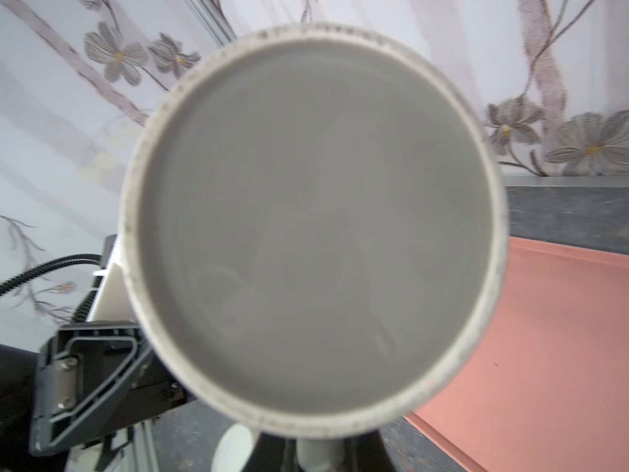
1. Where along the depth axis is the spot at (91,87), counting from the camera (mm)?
500 millimeters from the camera.
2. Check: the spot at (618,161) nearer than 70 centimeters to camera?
yes
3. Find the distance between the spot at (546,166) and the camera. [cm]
42.2 centimeters, roughly.
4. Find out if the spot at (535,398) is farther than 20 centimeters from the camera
yes
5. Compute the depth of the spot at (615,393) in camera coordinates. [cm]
Close to 24.2 centimeters.
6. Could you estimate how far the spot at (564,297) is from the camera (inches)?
12.0 inches.
